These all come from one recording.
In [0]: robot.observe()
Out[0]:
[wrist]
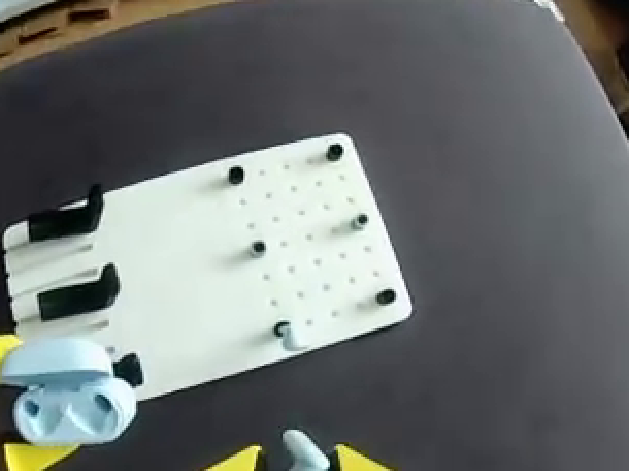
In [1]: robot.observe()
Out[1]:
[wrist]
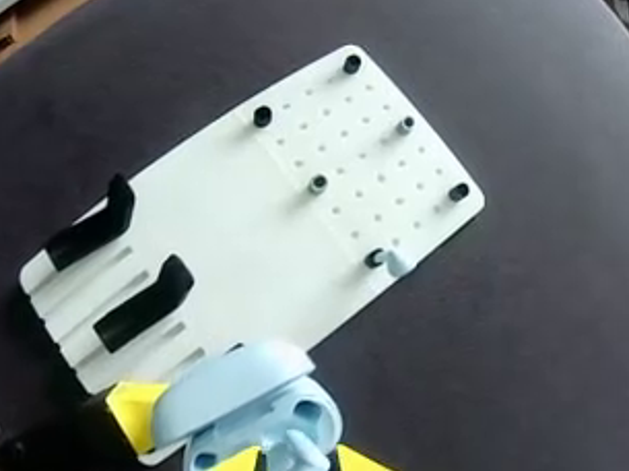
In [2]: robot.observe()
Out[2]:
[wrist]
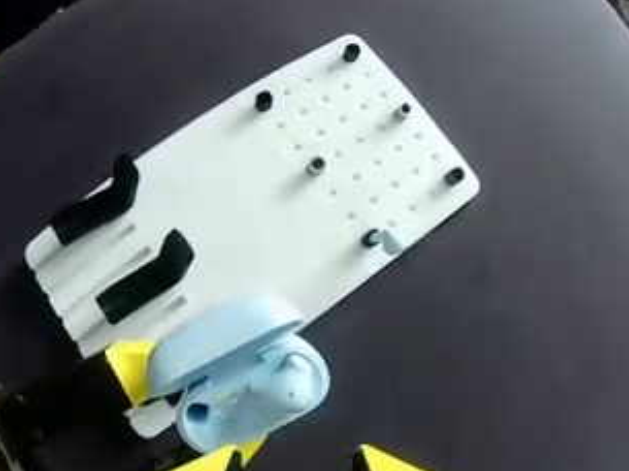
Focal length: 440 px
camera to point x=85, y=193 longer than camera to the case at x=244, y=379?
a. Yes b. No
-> a. Yes
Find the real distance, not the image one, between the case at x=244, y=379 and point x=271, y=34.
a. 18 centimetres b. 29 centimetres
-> b. 29 centimetres
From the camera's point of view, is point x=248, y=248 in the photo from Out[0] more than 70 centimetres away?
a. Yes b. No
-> b. No
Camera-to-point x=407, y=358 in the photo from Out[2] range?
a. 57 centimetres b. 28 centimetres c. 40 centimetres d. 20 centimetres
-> b. 28 centimetres
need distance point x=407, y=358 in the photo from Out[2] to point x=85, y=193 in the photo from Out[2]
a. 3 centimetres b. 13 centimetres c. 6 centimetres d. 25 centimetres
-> d. 25 centimetres
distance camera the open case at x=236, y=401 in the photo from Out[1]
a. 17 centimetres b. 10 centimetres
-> b. 10 centimetres
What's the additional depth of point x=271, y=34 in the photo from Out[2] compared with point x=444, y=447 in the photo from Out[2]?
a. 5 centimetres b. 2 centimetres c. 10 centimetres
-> a. 5 centimetres
